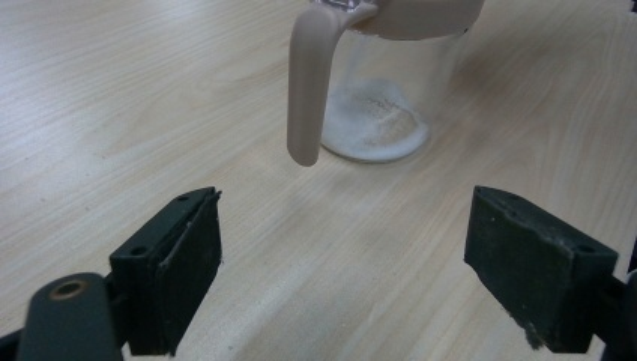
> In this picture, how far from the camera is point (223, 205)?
17.0 cm.
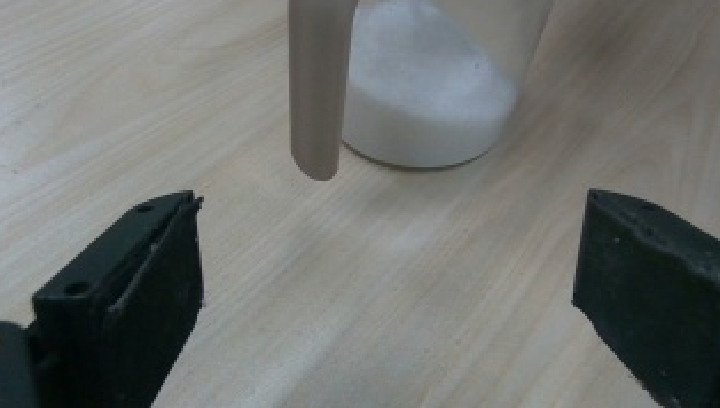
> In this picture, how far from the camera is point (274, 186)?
18.6 cm.
